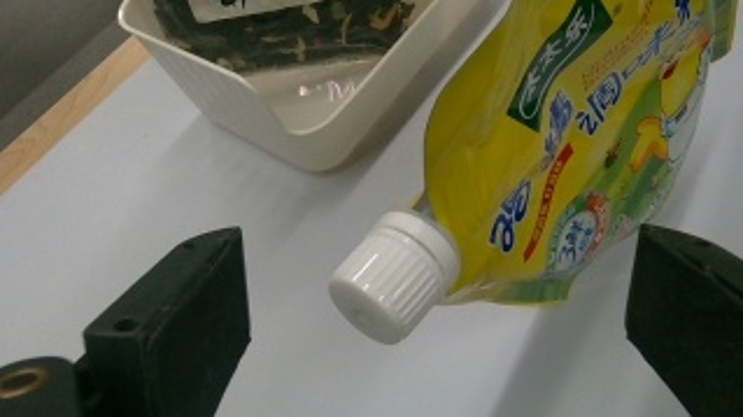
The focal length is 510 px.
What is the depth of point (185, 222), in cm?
32.7
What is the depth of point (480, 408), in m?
0.244
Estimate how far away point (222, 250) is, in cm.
8.6
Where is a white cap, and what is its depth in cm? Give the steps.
Position in the image: (394, 276)
Endpoints: (353, 325), (436, 228)
Apparent size = sqrt((436 - 353)^2 + (325 - 228)^2) = 128 px
Actual size ≈ 2.6 cm
Depth = focal length * actual size / apparent size = 510 * 2.6 / 128 = 10.4 cm
